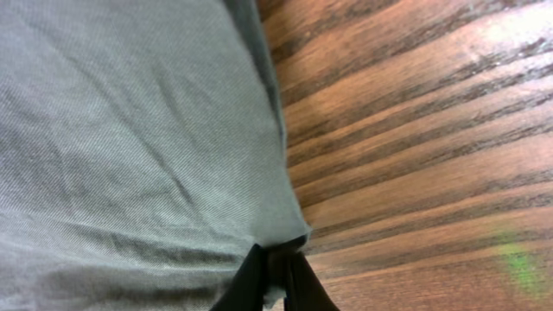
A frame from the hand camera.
closest to lens, point <356, 164> or point <235, 249>: Point <356, 164>
viewer distance to point <248, 274>: 0.069 m
depth to point <335, 264>: 0.101 m
point <203, 186> depth value: 0.078 m
